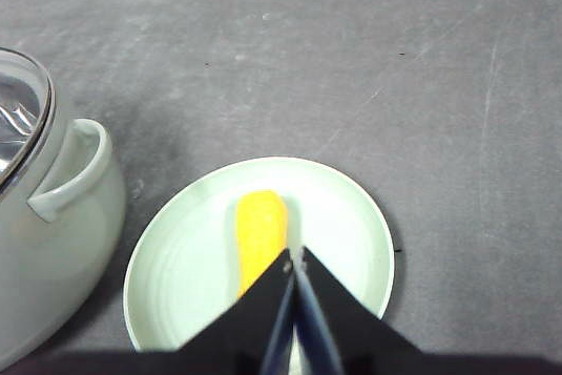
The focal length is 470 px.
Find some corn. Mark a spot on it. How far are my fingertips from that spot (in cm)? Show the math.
Where the fingertips would meet: at (295, 259), depth ≈ 13.4 cm
Corn: at (261, 233), depth ≈ 34.4 cm
Forward = object depth − fingertip depth = 34.4 − 13.4 = 21.0 cm
Right of the fingertips ≈ -2.6 cm
Down from the fingertips ≈ 2.2 cm
Distance = √(forward² + right² + down²) = √(21.0² + (-2.6)² + 2.2²) = 21.3 cm
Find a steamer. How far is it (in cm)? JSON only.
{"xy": [42, 233], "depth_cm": 30.2}
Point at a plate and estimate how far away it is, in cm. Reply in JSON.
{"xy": [177, 275], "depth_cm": 37.2}
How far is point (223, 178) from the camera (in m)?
0.410
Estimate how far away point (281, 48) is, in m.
0.554
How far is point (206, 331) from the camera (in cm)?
8.6
